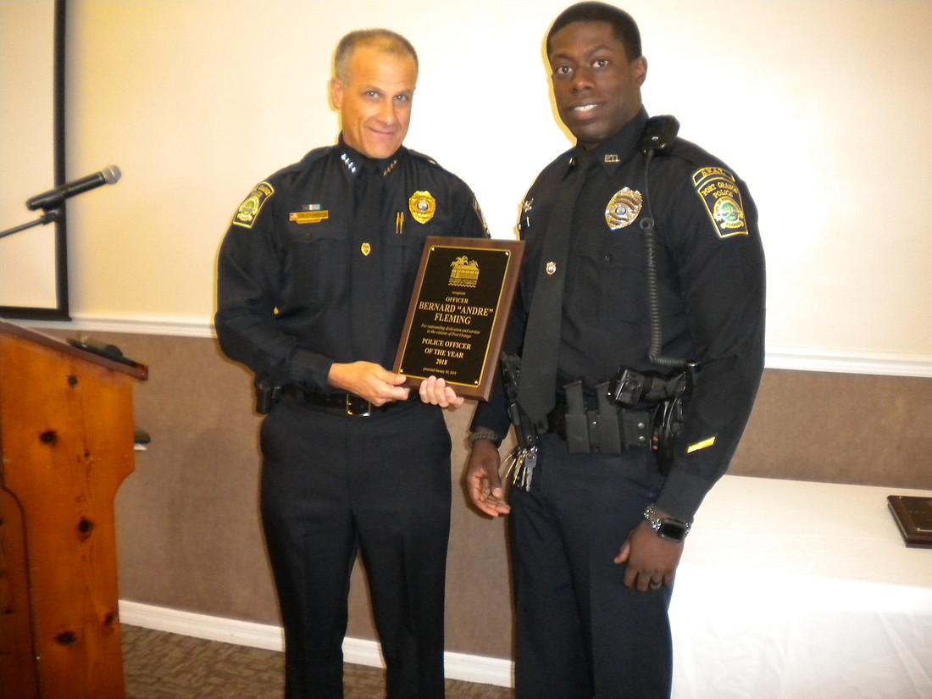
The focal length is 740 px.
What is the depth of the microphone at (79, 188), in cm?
175.0
